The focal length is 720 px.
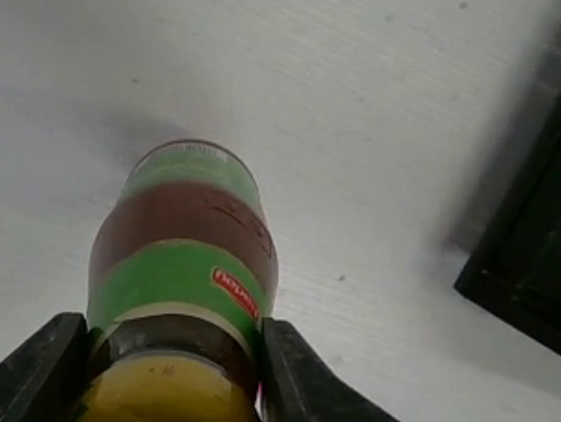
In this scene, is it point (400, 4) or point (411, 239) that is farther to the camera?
point (411, 239)

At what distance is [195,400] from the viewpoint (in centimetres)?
10.9

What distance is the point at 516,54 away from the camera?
353mm

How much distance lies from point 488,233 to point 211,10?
0.162m

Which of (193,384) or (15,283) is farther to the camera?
(15,283)

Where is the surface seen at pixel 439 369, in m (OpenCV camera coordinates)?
(0.084, 0.085, 0.390)

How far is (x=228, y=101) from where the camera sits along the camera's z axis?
332 mm

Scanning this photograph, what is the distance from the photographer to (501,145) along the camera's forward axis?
0.363m

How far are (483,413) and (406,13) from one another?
21.8cm

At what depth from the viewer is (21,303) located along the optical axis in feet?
1.105

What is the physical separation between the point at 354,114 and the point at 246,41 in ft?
0.201

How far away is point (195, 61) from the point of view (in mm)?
324

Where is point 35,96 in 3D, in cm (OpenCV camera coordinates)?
(-10.9, -5.1, 31.4)

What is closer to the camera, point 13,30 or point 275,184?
point 13,30

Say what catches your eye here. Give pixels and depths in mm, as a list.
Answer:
- sauce bottle (178, 244): 163 mm

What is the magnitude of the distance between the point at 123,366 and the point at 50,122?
0.748ft

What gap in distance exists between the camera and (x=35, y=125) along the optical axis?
1.041 ft

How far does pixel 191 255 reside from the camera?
158 millimetres
